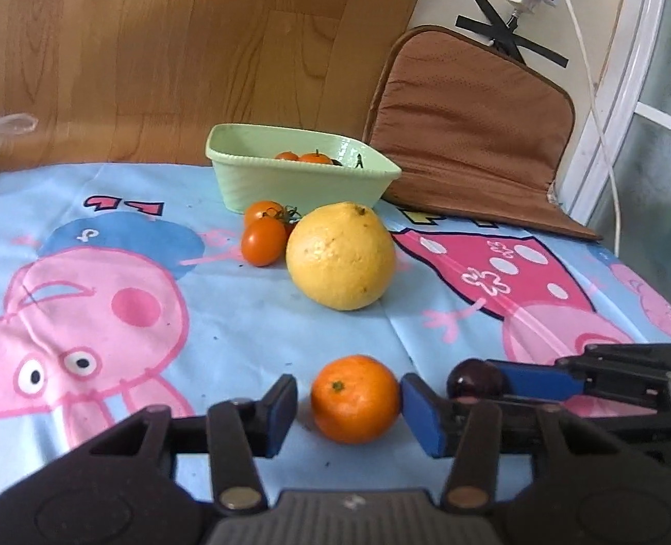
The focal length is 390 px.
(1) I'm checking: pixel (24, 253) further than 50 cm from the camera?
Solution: no
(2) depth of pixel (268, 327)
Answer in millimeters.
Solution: 203 mm
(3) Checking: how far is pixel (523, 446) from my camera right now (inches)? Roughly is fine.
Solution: 3 in
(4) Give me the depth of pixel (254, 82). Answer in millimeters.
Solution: 425 mm
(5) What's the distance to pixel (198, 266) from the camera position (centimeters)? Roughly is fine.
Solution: 24 cm
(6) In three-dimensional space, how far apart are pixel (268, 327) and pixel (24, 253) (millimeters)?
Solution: 192 mm
